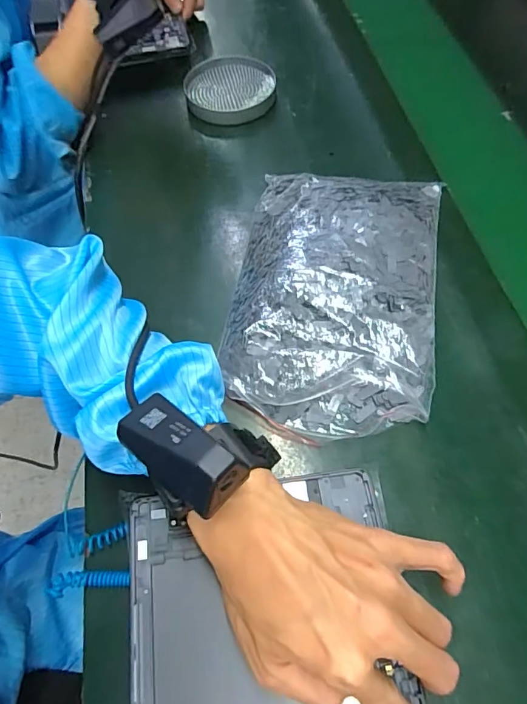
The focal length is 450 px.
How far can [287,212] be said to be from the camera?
449mm

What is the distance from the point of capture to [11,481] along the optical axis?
1.08 metres

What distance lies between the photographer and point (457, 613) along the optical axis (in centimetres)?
29.9

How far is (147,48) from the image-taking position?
60.1cm

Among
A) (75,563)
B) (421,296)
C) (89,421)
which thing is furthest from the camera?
(75,563)

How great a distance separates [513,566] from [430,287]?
0.760 ft

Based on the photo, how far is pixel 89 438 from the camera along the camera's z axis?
25.5 centimetres

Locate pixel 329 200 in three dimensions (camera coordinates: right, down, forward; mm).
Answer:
(66, -152, 450)

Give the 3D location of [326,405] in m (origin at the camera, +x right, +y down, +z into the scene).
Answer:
(0.053, 0.044, 0.373)

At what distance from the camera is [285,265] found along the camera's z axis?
409mm

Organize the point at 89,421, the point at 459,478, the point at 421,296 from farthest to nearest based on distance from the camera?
the point at 421,296 > the point at 459,478 > the point at 89,421

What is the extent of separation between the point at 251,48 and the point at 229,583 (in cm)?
68.6

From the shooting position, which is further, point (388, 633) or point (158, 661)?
point (158, 661)

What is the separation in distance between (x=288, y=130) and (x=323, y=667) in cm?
56.2

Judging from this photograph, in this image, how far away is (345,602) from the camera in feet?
0.72

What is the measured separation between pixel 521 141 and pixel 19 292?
1.924 ft

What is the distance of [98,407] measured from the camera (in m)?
0.26

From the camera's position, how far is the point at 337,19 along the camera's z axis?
670mm

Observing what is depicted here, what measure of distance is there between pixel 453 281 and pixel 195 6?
563 mm

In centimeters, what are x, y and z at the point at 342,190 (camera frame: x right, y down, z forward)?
(8.0, -16.5, 45.8)

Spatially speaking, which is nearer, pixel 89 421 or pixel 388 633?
pixel 388 633

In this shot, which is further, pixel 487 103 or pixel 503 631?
pixel 487 103

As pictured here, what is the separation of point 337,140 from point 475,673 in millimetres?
524
